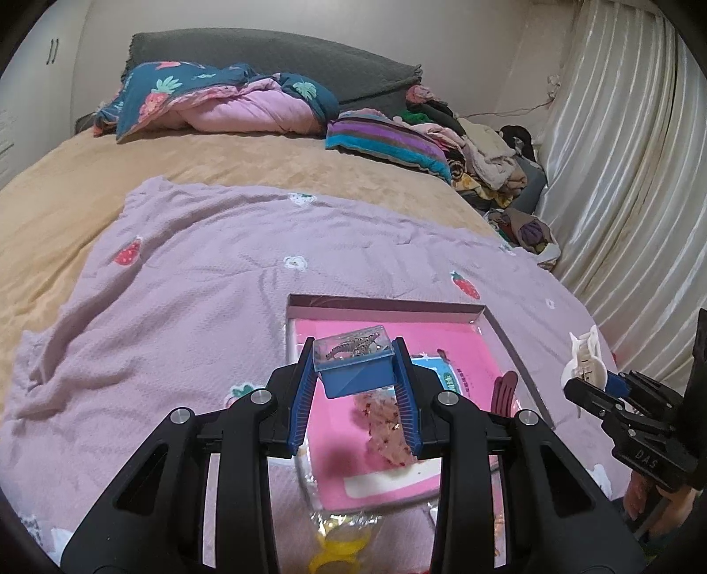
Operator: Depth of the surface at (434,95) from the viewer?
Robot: About 160.6 cm.
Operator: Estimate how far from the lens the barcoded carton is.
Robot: Not found.
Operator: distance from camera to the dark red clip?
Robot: About 29.7 cm.
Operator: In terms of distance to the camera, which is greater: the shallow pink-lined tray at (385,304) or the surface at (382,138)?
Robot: The surface at (382,138).
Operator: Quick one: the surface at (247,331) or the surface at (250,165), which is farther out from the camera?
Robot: The surface at (250,165).
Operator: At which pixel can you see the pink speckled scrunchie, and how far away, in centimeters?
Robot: (385,428), 20.8 cm
